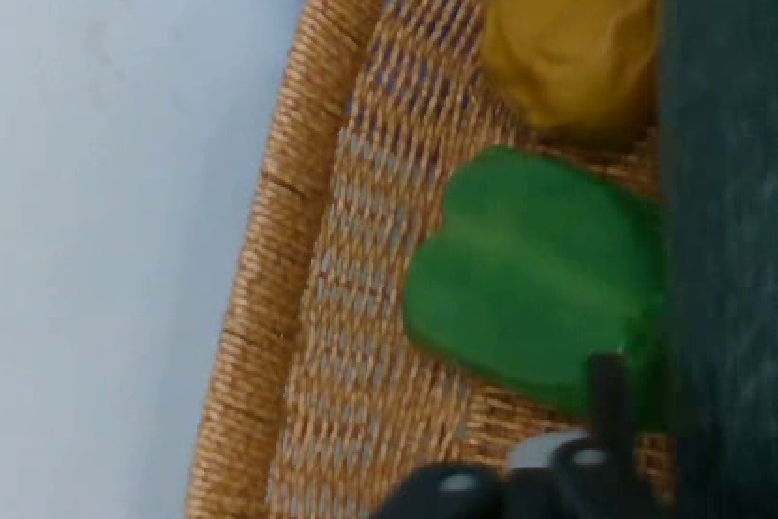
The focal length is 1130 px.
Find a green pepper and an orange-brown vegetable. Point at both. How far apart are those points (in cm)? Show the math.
Green pepper: pixel (529, 289), depth ≈ 28.8 cm
Orange-brown vegetable: pixel (568, 14), depth ≈ 31.5 cm
Gap in the image plane ≈ 7.7 cm
Depth gap = 31.5 − 28.8 = 2.7 cm
Distance = √(gap in the image plane² + depth gap²) = √(7.7² + 2.7²) = 8.2 cm
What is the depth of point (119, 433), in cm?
43.8
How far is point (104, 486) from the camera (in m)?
0.43
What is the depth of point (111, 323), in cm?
44.2
